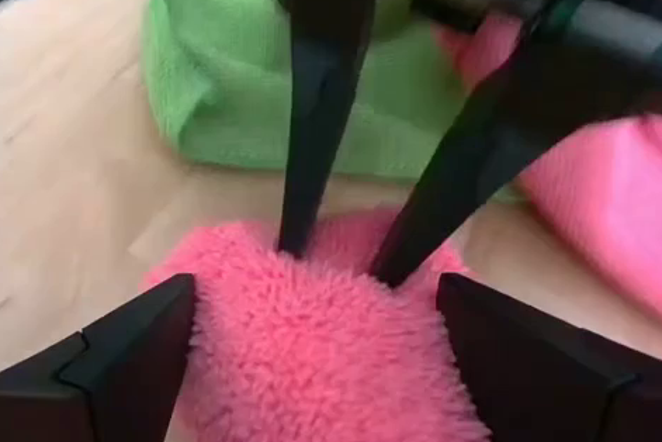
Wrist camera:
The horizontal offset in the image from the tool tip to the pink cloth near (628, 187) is 114 mm right.
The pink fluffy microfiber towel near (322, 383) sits 22 mm from the gripper's fingertips.
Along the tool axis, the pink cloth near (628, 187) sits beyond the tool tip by 59 mm.
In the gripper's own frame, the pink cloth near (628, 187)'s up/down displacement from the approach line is 7 mm up.
